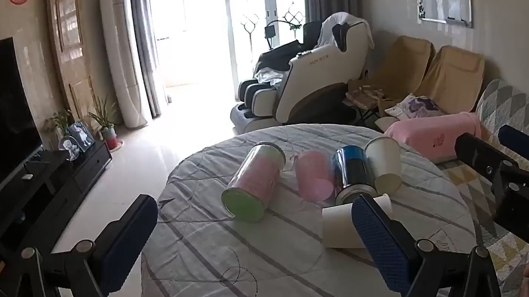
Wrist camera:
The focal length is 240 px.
* **which farther the pink cup at <312, 165> or the TV stand at <64, 184>:** TV stand
* **width across the pink cup at <312, 165> (mm):** 59
* **the pink cup at <312, 165> max extent (mm):** 84
